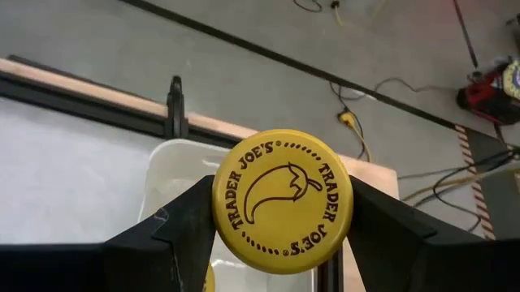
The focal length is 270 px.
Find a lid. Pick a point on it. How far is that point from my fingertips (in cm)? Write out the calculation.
Where the fingertips would meet: at (285, 190), depth ≈ 10.9 cm
Lid: at (282, 186), depth ≈ 8.7 cm
Forward = object depth - fingertip depth = 8.7 - 10.9 = -2.2 cm
Right of the fingertips ≈ -0.3 cm
Down from the fingertips ≈ -0.5 cm
Distance = √(forward² + right² + down²) = √((-2.2)² + (-0.3)² + (-0.5)²) = 2.3 cm
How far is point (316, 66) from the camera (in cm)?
172.7
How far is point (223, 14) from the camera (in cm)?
162.1
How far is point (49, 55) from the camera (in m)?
1.140
